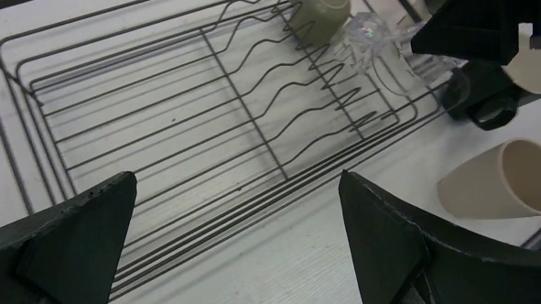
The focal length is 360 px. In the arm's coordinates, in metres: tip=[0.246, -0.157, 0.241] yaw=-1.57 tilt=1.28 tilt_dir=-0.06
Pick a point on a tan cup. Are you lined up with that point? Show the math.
Tan cup: pixel (495, 186)
Spot straight below the gripper: (194, 255)
Gap right in the image ~ 0.285 m
Gap up in the image ~ 0.061 m
Image right, in the arm's axes = (cos(yaw), sin(yaw)) = (cos(-1.57), sin(-1.57)) = (0.001, -1.000)
Image up, in the arm's axes = (-sin(yaw), cos(yaw)) = (1.000, 0.001)
Move = gap right * image right + gap up * image up = 0.285 * (0.001, -1.000) + 0.061 * (1.000, 0.001) = (0.061, -0.285) m
Target = tip + move = (0.246, -0.157) + (0.061, -0.285) = (0.307, -0.442) m
Distance to move = sqrt(0.061**2 + (-0.285)**2) = 0.291 m
Lined up (within 0.02 m)? 0.291 >= 0.02, so no
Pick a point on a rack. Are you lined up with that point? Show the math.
Rack: pixel (188, 86)
Spot straight below the gripper: (194, 255)
Gap right in the image ~ -0.020 m
Gap up in the image ~ 0.186 m
Image right, in the arm's axes = (cos(yaw), sin(yaw)) = (cos(-1.57), sin(-1.57)) = (0.001, -1.000)
Image up, in the arm's axes = (-sin(yaw), cos(yaw)) = (1.000, 0.001)
Move = gap right * image right + gap up * image up = -0.020 * (0.001, -1.000) + 0.186 * (1.000, 0.001) = (0.186, 0.020) m
Target = tip + move = (0.246, -0.157) + (0.186, 0.020) = (0.432, -0.137) m
Distance to move = sqrt(0.186**2 + 0.020**2) = 0.187 m
Lined up (within 0.02 m)? 0.187 >= 0.02, so no
